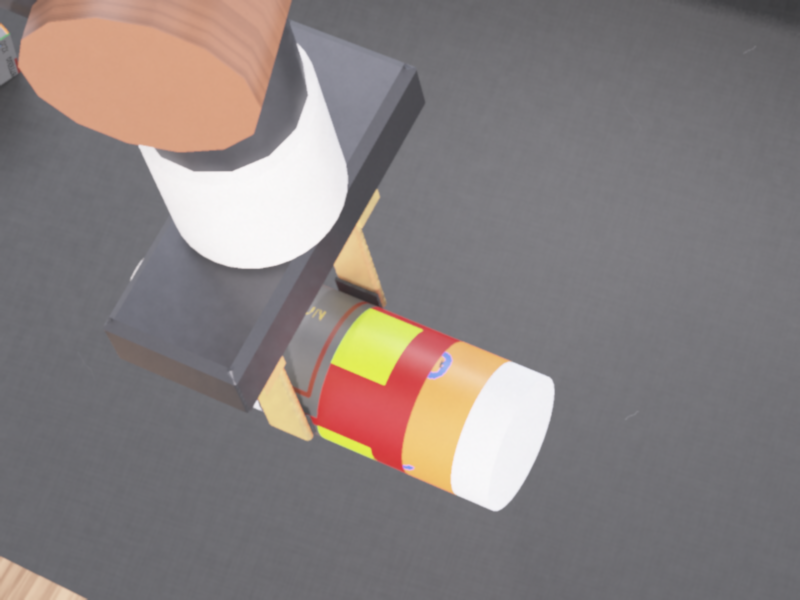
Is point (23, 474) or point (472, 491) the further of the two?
point (23, 474)

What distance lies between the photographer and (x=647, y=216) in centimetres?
134.7

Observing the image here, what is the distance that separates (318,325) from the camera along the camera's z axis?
1.026 meters

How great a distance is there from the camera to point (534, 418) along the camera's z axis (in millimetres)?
1025

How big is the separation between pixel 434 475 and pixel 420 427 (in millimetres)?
20

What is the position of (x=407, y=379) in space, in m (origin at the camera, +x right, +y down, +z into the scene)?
(0.003, 0.029, 1.011)

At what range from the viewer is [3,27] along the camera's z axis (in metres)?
1.360

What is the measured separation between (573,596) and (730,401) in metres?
0.121

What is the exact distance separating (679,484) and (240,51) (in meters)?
0.560

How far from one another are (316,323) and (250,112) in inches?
9.58

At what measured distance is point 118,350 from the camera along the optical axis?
3.050 feet

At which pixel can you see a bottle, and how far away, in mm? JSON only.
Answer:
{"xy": [417, 398], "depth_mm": 1009}

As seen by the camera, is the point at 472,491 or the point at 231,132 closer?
the point at 231,132

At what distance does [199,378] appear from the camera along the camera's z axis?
2.995 feet

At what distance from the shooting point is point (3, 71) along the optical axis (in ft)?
4.529

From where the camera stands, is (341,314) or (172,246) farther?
(341,314)

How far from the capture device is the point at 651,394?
4.285 ft

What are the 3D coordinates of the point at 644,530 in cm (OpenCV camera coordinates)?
(11.1, 10.5, 127.7)
